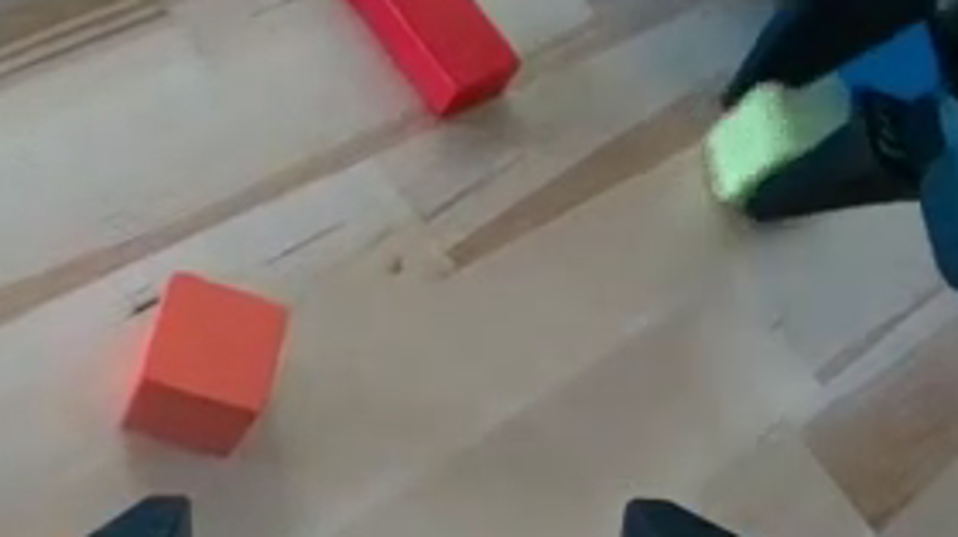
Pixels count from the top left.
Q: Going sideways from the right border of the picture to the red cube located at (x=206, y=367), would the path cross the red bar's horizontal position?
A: yes
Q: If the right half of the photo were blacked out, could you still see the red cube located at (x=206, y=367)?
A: yes
